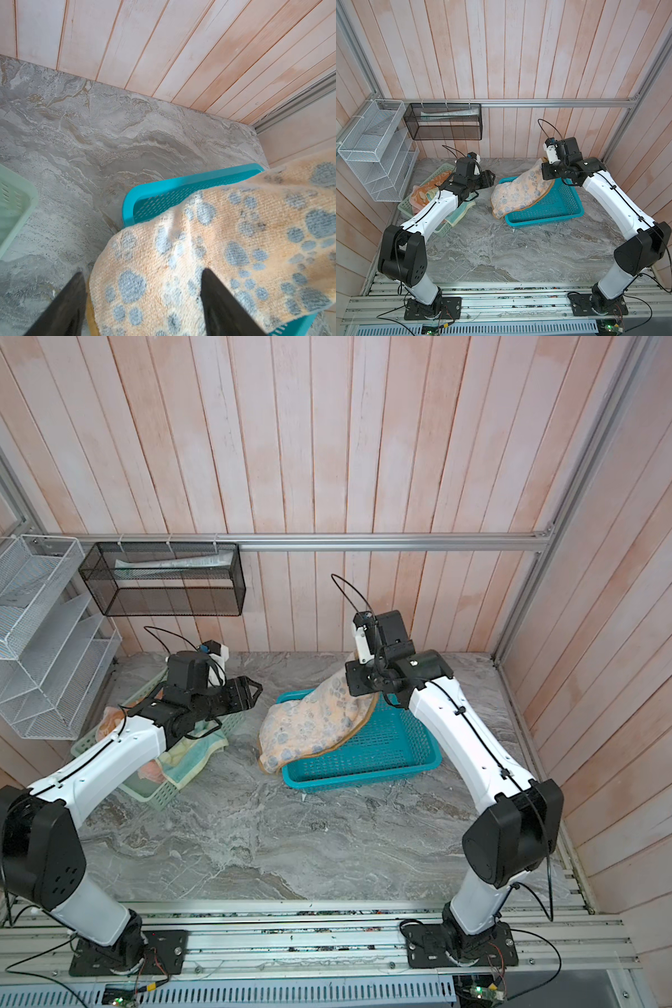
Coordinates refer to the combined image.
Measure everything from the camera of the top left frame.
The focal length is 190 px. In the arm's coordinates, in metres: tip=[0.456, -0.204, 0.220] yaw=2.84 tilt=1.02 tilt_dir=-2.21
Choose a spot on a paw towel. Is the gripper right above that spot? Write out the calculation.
Paw towel: pixel (258, 248)
Spot straight below the gripper: (69, 278)
Error right in the picture ≈ 0.164 m
Error up in the picture ≈ 0.026 m
Picture right, in the arm's axes = (cos(yaw), sin(yaw)) = (cos(2.84), sin(2.84)) = (-0.955, 0.297)
Picture up, in the arm's axes = (-sin(yaw), cos(yaw)) = (-0.297, -0.955)
Move = error right × picture right + error up × picture up = 0.164 × (-0.955, 0.297) + 0.026 × (-0.297, -0.955) = (-0.164, 0.024) m
Target = tip + move = (0.456, -0.204) + (-0.164, 0.024) = (0.292, -0.180) m
Distance to move = √((-0.164)² + 0.024²) = 0.166 m
Lined up (within 0.02 m)? 0.166 ≥ 0.02, so no
